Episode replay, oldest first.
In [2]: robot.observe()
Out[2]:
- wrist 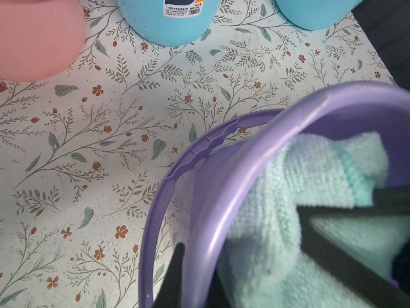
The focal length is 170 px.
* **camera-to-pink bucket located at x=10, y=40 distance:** 158 millimeters
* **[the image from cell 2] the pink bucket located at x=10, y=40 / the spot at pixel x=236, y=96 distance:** 301 millimeters
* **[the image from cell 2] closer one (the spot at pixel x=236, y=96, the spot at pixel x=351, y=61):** the spot at pixel x=236, y=96
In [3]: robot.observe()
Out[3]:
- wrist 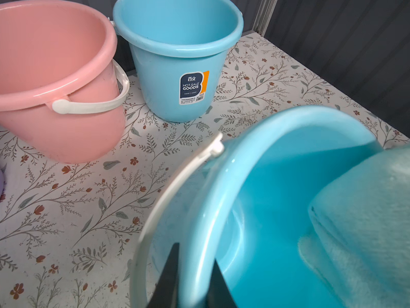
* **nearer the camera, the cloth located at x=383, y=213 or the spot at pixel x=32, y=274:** the cloth located at x=383, y=213
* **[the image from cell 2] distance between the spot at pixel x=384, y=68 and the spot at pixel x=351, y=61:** 95 millimeters
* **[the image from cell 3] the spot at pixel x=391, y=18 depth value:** 458 millimeters
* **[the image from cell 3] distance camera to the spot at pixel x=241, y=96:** 477 millimeters
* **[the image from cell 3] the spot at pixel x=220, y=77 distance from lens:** 504 millimeters
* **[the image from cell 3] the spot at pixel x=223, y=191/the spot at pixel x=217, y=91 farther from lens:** the spot at pixel x=217, y=91
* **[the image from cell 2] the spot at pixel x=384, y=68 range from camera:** 442 millimeters
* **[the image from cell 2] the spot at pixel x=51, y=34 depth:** 182 millimeters
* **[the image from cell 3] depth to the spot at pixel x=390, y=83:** 507 millimeters
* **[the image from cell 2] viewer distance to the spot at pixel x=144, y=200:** 242 millimeters
